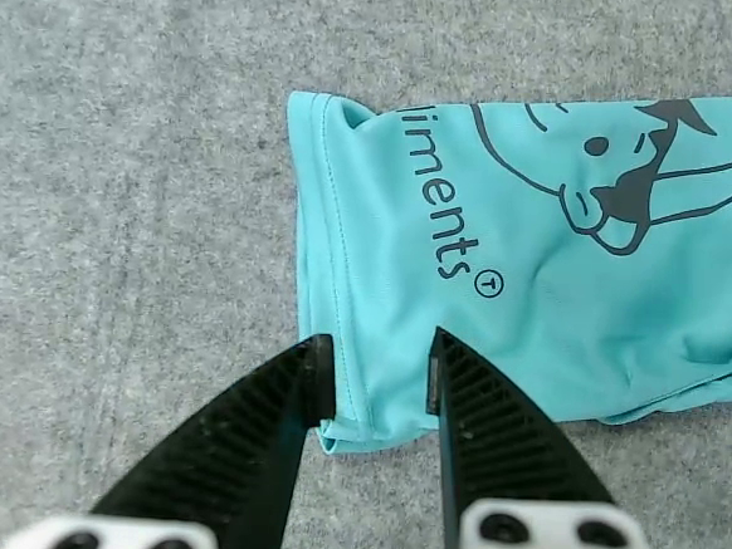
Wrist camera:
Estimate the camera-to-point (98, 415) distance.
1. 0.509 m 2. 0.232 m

2. 0.232 m

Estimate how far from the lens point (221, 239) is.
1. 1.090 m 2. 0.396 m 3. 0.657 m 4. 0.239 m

4. 0.239 m

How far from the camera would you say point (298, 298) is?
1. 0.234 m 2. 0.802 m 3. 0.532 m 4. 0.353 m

1. 0.234 m

